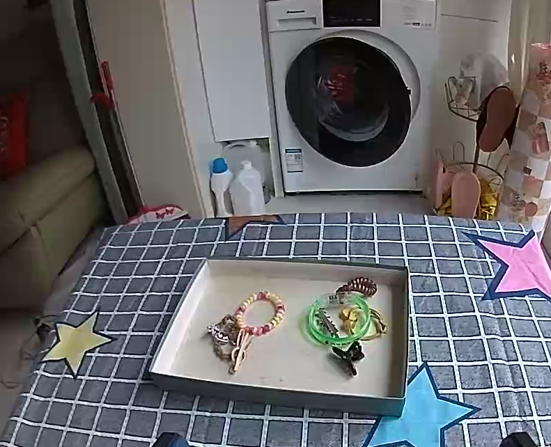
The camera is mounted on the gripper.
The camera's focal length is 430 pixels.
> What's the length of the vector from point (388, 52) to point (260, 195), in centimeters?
approx. 73.6 cm
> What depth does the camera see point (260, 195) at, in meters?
approx. 1.712 m
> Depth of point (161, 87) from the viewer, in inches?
approx. 51.1 in
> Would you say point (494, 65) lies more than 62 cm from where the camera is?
yep
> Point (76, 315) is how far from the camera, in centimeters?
approx. 60.8 cm
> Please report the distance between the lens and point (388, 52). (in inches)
approx. 55.8 in
